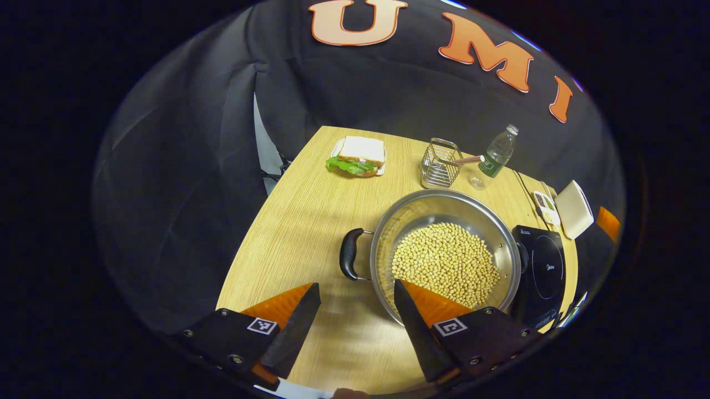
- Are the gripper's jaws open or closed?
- They are open
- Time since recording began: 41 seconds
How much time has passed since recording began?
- 41 seconds
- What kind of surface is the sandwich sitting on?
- A light wooden table
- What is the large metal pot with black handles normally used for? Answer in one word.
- Cooking
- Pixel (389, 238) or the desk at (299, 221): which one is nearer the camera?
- Pixel (389, 238)
